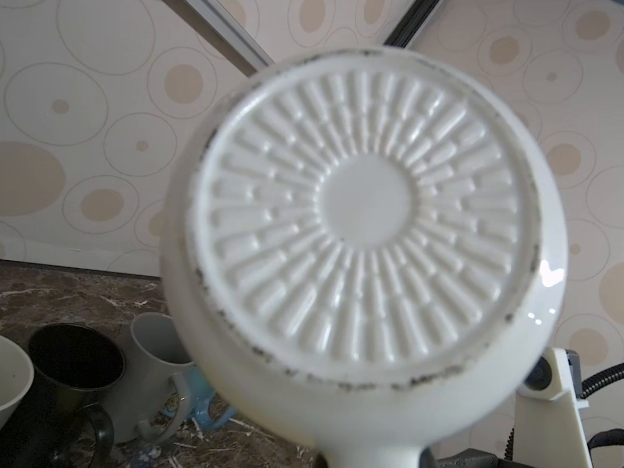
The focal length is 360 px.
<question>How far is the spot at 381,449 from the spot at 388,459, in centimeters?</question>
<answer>0.2 cm</answer>
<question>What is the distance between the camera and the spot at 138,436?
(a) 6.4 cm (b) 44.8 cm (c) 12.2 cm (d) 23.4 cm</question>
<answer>b</answer>
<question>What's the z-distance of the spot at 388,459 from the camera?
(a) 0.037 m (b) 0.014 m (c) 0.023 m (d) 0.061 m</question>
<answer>d</answer>
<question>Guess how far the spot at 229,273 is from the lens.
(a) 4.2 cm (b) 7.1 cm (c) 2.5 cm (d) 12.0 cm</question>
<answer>b</answer>
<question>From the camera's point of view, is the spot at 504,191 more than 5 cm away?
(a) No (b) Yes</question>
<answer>b</answer>
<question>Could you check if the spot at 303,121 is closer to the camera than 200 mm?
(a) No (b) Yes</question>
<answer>b</answer>
